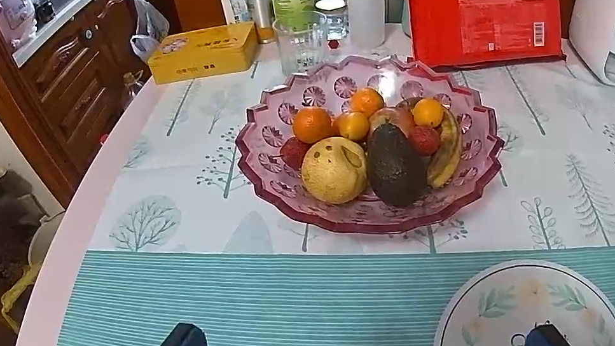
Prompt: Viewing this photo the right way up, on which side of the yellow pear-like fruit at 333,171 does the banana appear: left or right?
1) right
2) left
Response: 1)

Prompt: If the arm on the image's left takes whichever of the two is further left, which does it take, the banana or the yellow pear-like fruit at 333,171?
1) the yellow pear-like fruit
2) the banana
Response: 1)

